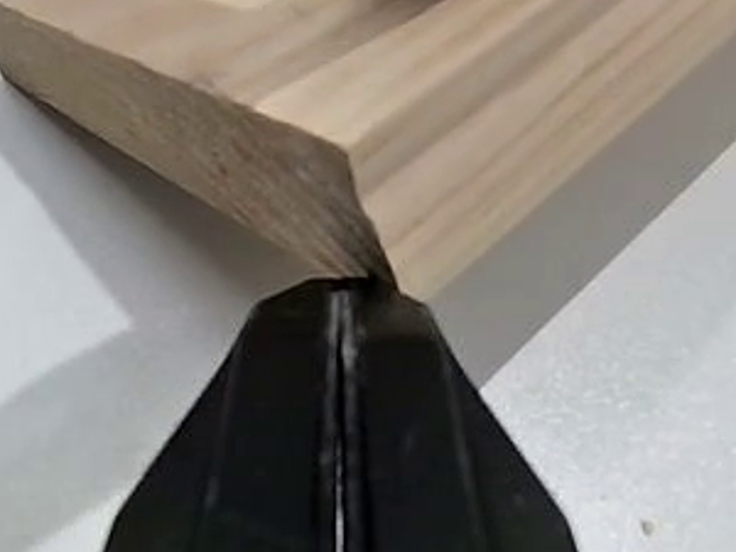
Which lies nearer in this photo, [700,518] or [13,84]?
[700,518]

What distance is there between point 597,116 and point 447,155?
30mm

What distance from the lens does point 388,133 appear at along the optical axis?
0.083 m

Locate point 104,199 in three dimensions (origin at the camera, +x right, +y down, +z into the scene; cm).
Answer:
(-5.8, -1.7, 16.2)

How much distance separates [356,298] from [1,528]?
78 mm

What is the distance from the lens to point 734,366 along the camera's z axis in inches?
5.31

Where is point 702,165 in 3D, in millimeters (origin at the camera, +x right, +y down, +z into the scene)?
(72, -24, 163)

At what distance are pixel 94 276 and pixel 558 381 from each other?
0.306ft

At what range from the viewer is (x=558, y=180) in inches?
4.10

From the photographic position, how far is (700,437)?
127mm

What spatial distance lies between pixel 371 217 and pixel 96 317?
80 millimetres

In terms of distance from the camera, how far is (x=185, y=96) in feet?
0.336

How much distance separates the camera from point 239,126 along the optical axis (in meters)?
0.096

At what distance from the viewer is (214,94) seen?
95 millimetres

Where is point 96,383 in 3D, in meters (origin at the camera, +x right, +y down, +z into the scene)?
(-0.050, 0.020, 0.135)

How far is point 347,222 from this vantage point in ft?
0.294

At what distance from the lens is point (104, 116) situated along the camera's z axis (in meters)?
0.141

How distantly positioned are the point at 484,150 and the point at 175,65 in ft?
0.148
